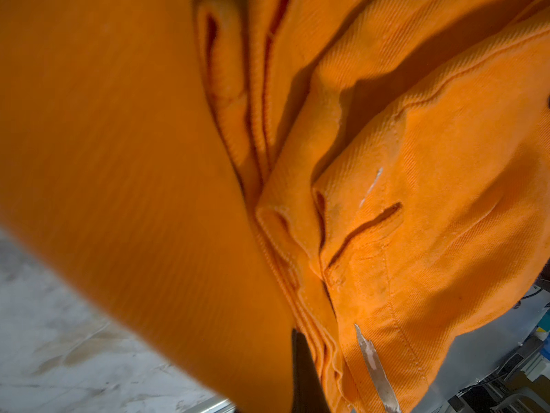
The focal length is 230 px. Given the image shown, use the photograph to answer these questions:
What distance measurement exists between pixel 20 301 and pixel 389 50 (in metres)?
0.19

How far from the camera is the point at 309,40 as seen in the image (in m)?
0.09

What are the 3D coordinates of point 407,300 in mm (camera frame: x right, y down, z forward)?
(110, 74, 187)

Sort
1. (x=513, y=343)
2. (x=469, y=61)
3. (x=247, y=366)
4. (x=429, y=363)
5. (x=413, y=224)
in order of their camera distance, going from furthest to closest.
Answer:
1. (x=513, y=343)
2. (x=429, y=363)
3. (x=413, y=224)
4. (x=469, y=61)
5. (x=247, y=366)

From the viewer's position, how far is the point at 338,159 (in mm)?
109

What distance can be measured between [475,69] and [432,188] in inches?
2.46

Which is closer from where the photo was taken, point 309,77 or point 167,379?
point 309,77

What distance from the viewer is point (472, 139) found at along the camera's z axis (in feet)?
0.46

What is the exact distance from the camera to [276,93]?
0.304 ft

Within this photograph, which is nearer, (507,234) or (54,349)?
(54,349)

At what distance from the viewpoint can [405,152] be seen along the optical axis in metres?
0.12

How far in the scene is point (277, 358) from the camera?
0.09 meters

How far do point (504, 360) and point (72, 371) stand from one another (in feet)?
3.16

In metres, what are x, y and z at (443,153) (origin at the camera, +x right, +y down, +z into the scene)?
(0.102, -0.030, 0.136)

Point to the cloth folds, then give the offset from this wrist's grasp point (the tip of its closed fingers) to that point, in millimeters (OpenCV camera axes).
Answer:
[420, 214], offset (95, -47, 58)

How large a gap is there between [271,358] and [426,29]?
0.15m

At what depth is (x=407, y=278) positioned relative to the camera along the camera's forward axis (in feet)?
0.59

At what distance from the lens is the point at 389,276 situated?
172 millimetres
